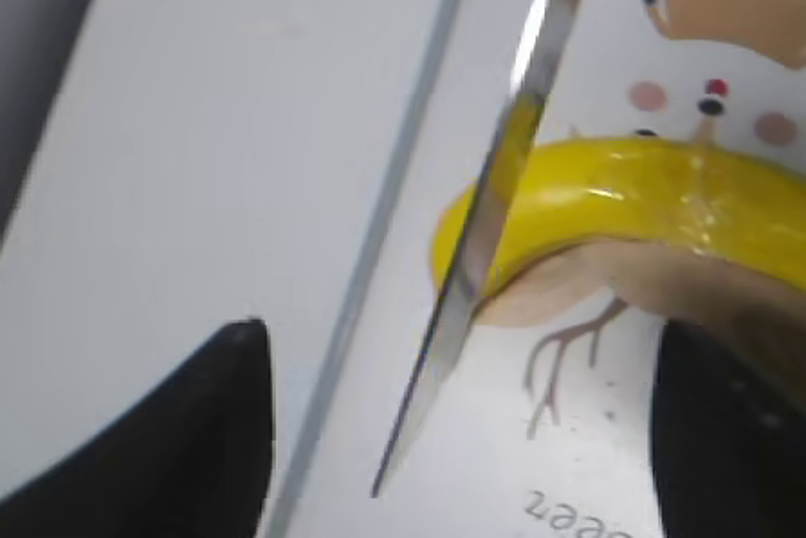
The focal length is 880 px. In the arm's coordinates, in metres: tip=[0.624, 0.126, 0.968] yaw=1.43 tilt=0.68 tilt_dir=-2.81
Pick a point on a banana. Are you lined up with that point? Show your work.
Banana: at (704, 199)
Spot straight below the gripper: (656, 381)
Error right in the image ≈ 0.021 m
Error up in the image ≈ 0.060 m
Image right, in the arm's axes = (cos(yaw), sin(yaw)) = (cos(1.43), sin(1.43)) = (0.140, 0.990)
Image up, in the arm's axes = (-sin(yaw), cos(yaw)) = (-0.990, 0.140)
Move = error right * image right + error up * image up = 0.021 * (0.140, 0.990) + 0.060 * (-0.990, 0.140) = (-0.056, 0.029) m
Target = tip + move = (0.624, 0.126) + (-0.056, 0.029) = (0.568, 0.155) m
Length of the move = sqrt((-0.056)^2 + 0.029^2) = 0.063 m
Lined up (within 0.02 m)? 0.063 >= 0.02, so no
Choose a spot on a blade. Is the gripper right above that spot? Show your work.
Blade: at (549, 27)
Spot straight below the gripper: (656, 381)
Error right in the image ≈ -0.034 m
Error up in the image ≈ 0.132 m
Image right, in the arm's axes = (cos(yaw), sin(yaw)) = (cos(1.43), sin(1.43)) = (0.140, 0.990)
Image up, in the arm's axes = (-sin(yaw), cos(yaw)) = (-0.990, 0.140)
Move = error right * image right + error up * image up = -0.034 * (0.140, 0.990) + 0.132 * (-0.990, 0.140) = (-0.135, -0.015) m
Target = tip + move = (0.624, 0.126) + (-0.135, -0.015) = (0.489, 0.111) m
Length of the move = sqrt((-0.135)^2 + (-0.015)^2) = 0.136 m
Lined up (within 0.02 m)? 0.136 >= 0.02, so no
